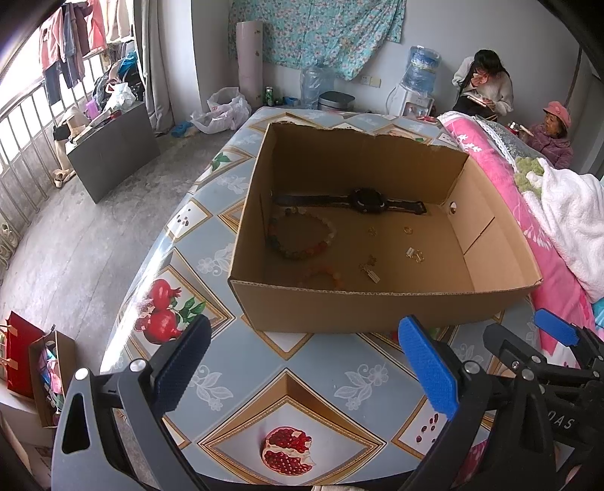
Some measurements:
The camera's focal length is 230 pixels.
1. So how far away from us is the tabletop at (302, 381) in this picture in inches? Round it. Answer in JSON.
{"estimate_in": 8}
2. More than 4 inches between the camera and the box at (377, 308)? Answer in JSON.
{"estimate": true}
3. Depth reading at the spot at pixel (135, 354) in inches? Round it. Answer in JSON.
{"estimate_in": 8}
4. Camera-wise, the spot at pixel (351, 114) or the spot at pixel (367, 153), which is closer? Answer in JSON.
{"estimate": "spot at pixel (367, 153)"}
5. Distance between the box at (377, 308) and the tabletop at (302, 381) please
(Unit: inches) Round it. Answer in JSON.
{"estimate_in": 4}
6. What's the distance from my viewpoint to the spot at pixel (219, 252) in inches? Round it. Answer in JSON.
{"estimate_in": 11}
